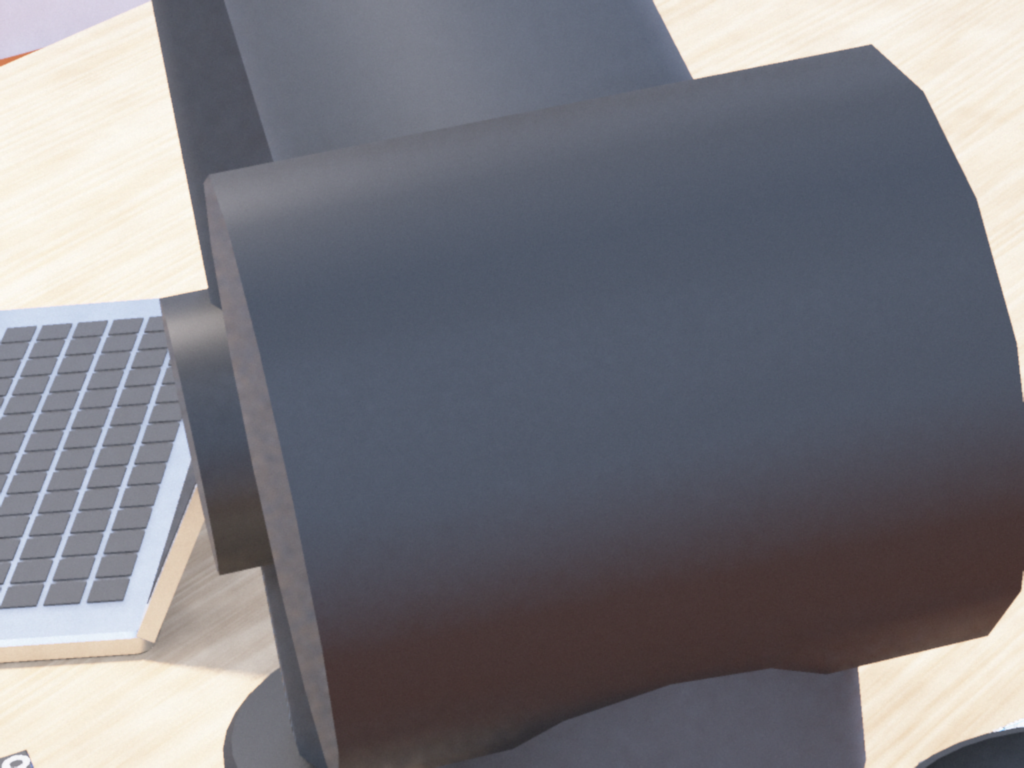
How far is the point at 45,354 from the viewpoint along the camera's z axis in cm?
126.8

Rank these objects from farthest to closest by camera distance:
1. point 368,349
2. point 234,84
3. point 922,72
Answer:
point 922,72, point 234,84, point 368,349

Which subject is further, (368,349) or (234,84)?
(234,84)

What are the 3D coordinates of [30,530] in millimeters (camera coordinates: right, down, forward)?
(-217, 66, 1119)

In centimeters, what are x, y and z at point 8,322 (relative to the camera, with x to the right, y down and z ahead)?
(-26.5, -3.2, 130.7)

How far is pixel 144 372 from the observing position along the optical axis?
123.9 cm

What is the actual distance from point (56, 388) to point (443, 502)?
914mm

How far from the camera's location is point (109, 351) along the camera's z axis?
4.146 ft

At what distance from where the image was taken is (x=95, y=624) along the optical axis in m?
1.05

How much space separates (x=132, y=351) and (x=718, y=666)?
3.013 ft

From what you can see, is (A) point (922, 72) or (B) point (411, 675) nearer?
(B) point (411, 675)

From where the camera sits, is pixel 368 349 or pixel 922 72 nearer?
pixel 368 349

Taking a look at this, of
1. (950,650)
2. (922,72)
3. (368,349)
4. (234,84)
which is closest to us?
(368,349)

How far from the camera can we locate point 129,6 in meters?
3.92

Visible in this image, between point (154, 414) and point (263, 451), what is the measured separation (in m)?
0.82

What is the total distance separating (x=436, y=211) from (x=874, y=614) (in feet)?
0.29

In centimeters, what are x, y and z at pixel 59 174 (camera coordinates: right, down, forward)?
(-27.4, -12.7, 150.3)

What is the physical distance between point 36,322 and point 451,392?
98.6 centimetres

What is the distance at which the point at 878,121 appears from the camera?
37.1 cm

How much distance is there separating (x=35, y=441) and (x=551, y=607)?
34.14 inches

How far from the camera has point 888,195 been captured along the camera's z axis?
0.36 metres

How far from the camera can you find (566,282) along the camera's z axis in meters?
0.35

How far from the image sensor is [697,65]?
154.1 cm
